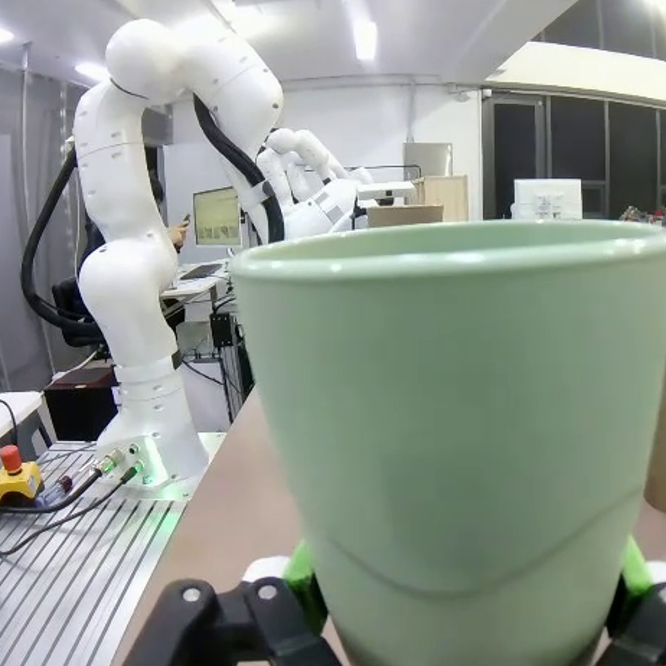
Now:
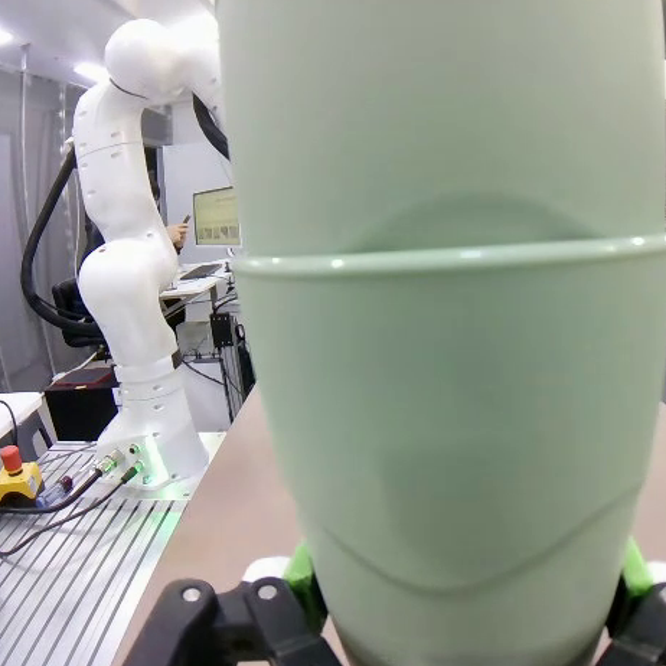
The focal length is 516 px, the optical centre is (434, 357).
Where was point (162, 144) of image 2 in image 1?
[162, 144]
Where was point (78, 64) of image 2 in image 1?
[79, 63]
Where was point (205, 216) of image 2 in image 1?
[205, 216]
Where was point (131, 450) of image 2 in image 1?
[131, 450]
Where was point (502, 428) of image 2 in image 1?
[506, 440]
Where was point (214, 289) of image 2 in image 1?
[213, 289]
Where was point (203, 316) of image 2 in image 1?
[203, 316]
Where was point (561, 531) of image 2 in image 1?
[563, 540]
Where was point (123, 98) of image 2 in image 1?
[124, 98]
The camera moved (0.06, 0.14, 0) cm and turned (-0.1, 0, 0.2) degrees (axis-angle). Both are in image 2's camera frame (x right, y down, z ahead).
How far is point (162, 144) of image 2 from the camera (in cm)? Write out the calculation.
In image 1: (162, 144)
Lens distortion: too large to triangulate
Depth ≈ 537.8 cm
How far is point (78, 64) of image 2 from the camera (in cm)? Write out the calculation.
In image 1: (79, 63)
Lens distortion: too large to triangulate
Depth ≈ 333.0 cm
